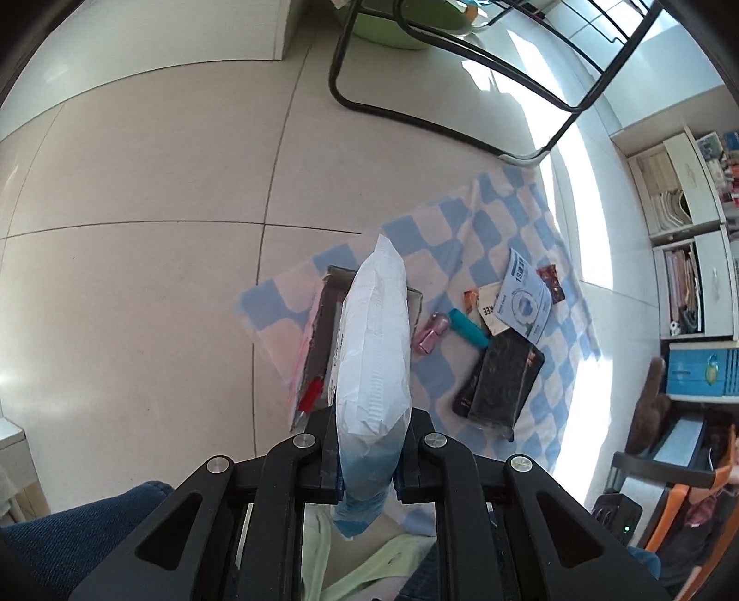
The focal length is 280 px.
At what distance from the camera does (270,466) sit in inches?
2.62

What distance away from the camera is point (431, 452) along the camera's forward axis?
0.07m

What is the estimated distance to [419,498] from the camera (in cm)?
6.9

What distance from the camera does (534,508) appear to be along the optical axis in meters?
0.05

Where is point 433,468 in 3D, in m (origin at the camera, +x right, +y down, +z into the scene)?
(0.019, 0.047, 0.073)

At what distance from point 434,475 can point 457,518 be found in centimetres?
2.2

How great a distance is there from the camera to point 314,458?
0.247 feet

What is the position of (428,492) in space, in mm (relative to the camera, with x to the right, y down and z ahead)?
(18, 52, 68)

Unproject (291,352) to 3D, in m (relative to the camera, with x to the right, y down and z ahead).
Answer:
(-0.090, 0.053, 0.329)

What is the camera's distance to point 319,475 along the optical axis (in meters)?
0.07

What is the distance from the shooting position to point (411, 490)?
2.66 inches

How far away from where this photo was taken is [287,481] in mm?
62

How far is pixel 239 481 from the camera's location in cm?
6.4
